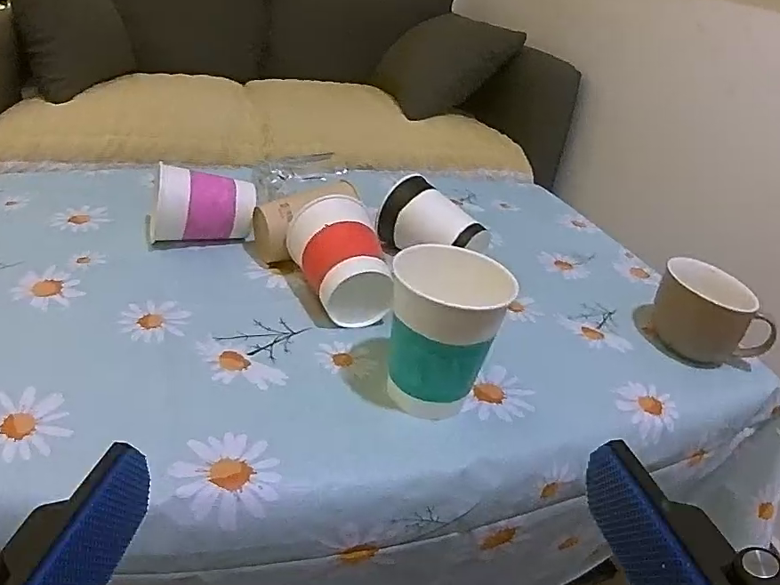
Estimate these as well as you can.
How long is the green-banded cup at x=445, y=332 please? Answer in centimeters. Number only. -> 10.3
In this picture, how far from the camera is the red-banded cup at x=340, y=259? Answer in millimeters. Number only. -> 395
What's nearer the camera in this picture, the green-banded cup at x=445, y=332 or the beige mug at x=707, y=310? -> green-banded cup
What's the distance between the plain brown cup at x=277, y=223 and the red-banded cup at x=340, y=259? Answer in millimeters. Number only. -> 88
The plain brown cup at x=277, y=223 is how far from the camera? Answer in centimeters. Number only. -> 45.4
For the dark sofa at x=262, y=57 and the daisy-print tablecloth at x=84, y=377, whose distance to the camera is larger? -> dark sofa
